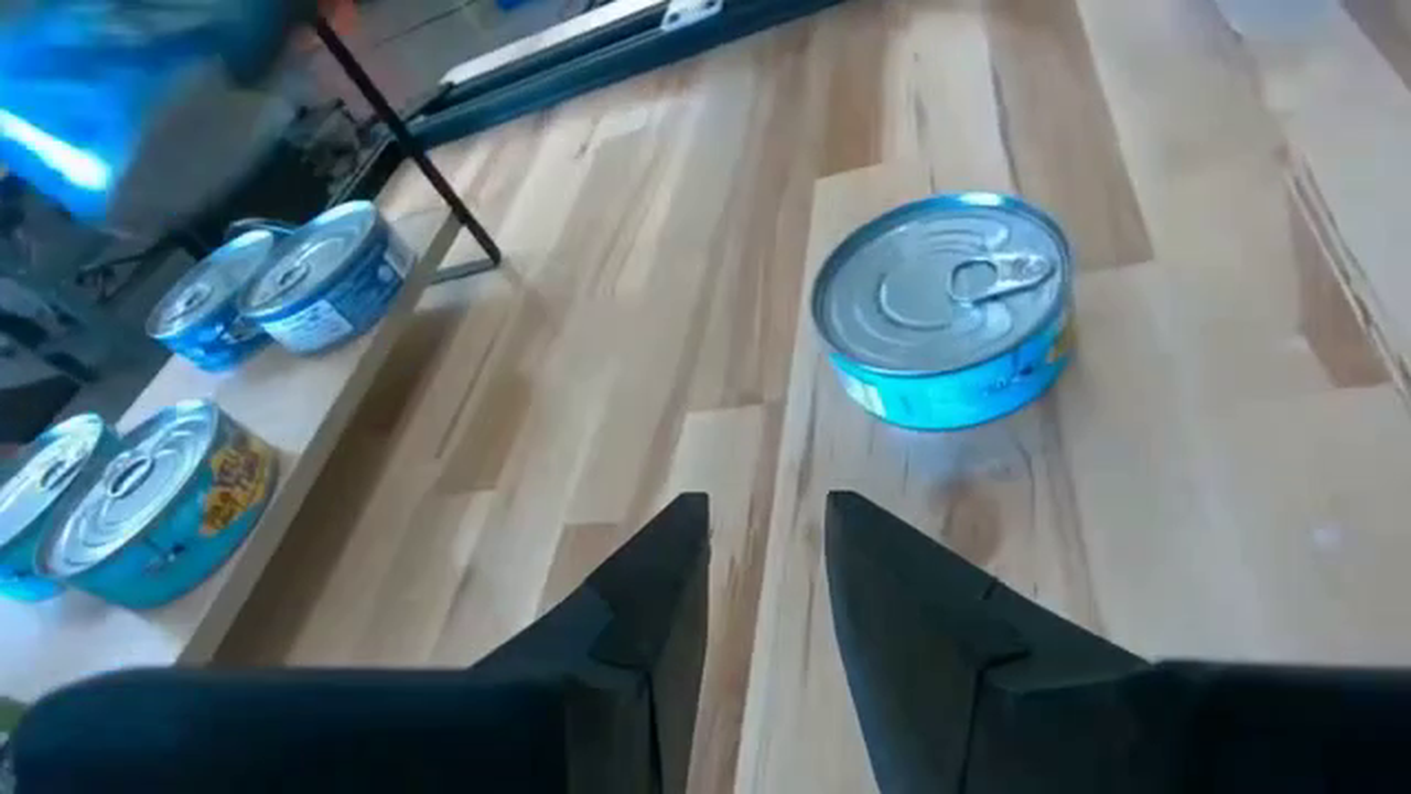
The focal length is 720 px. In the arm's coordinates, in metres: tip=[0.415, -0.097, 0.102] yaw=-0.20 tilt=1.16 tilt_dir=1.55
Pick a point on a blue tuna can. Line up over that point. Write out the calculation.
Blue tuna can: pixel (942, 287)
Where the gripper would land: (920, 756)
Gap right in the image ~ 0.042 m
Gap up in the image ~ 0.130 m
Image right, in the arm's axes = (cos(yaw), sin(yaw)) = (cos(-0.20), sin(-0.20)) = (0.980, -0.199)
Image up, in the arm's axes = (-sin(yaw), cos(yaw)) = (0.199, 0.980)
Move = gap right * image right + gap up * image up = 0.042 * (0.980, -0.199) + 0.130 * (0.199, 0.980) = (0.067, 0.119) m
New position = tip + move = (0.415, -0.097) + (0.067, 0.119) = (0.482, 0.022) m
Length of the move = sqrt(0.067**2 + 0.119**2) = 0.137 m
Lined up to begin with (within 0.02 m)? 0.137 >= 0.02, so no
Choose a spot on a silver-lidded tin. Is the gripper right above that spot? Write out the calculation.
Silver-lidded tin: pixel (320, 296)
Where the gripper would land: (920, 756)
Gap right in the image ~ -0.228 m
Gap up in the image ~ 0.214 m
Image right, in the arm's axes = (cos(yaw), sin(yaw)) = (cos(-0.20), sin(-0.20)) = (0.980, -0.199)
Image up, in the arm's axes = (-sin(yaw), cos(yaw)) = (0.199, 0.980)
Move = gap right * image right + gap up * image up = -0.228 * (0.980, -0.199) + 0.214 * (0.199, 0.980) = (-0.181, 0.255) m
New position = tip + move = (0.415, -0.097) + (-0.181, 0.255) = (0.234, 0.158) m
Length of the move = sqrt((-0.181)**2 + 0.255**2) = 0.313 m
Lined up (within 0.02 m)? 0.313 >= 0.02, so no
